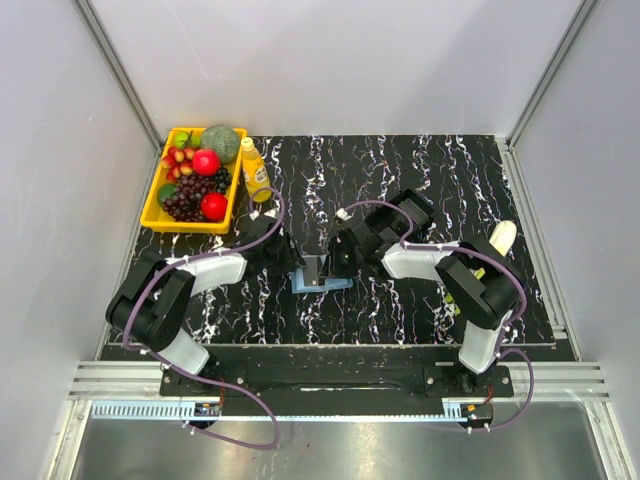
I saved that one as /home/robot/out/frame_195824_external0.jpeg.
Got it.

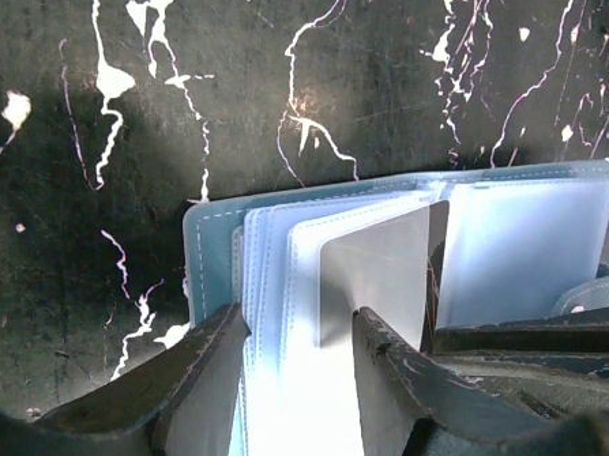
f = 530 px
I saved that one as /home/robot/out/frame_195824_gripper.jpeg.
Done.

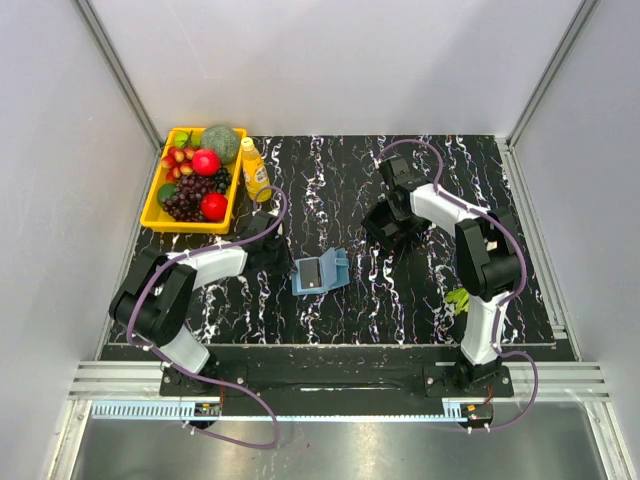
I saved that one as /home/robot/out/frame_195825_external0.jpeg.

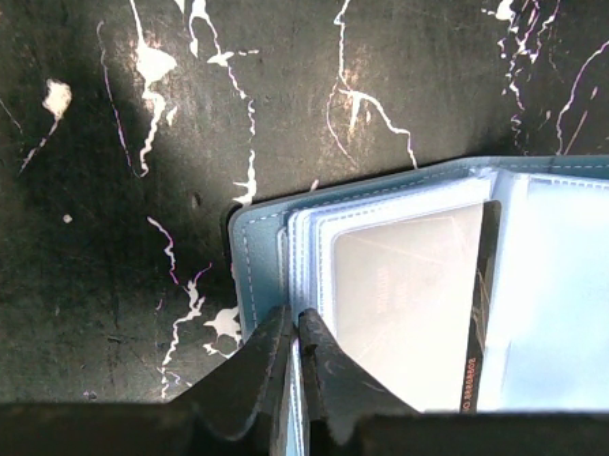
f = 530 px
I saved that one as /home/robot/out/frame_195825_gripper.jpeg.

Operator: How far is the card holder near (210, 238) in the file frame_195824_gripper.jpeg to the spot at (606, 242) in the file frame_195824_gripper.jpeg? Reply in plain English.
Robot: The card holder near (210, 238) in the file frame_195824_gripper.jpeg and the spot at (606, 242) in the file frame_195824_gripper.jpeg sit about 19.9 centimeters from each other.
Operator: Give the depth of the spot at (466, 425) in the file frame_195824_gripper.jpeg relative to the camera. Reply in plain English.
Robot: Seen from the camera, the spot at (466, 425) in the file frame_195824_gripper.jpeg lies at a depth of 6.9 centimeters.
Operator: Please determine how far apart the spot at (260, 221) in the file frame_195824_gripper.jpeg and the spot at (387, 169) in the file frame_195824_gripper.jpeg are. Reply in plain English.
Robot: The straight-line distance between the spot at (260, 221) in the file frame_195824_gripper.jpeg and the spot at (387, 169) in the file frame_195824_gripper.jpeg is 5.0 centimeters.
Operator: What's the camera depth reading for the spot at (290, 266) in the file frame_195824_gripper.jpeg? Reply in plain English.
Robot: Relative to the camera, the spot at (290, 266) in the file frame_195824_gripper.jpeg sits at a depth of 14.4 centimeters.
